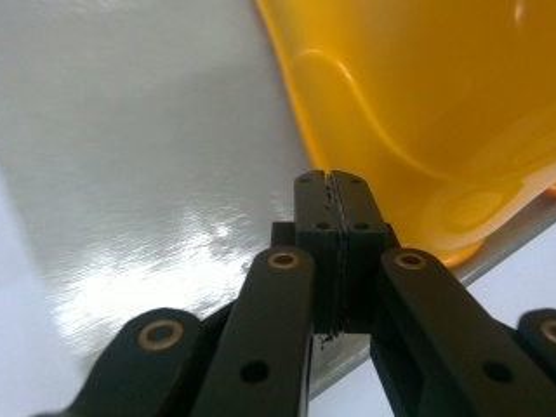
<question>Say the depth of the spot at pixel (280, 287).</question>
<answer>It's 7.0 centimetres away.</answer>
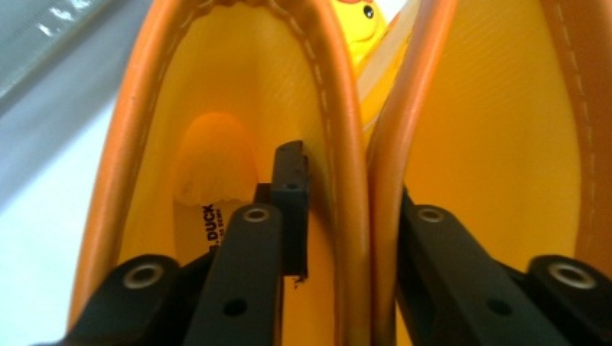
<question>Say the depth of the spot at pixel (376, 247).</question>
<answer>It's 7.7 centimetres away.</answer>
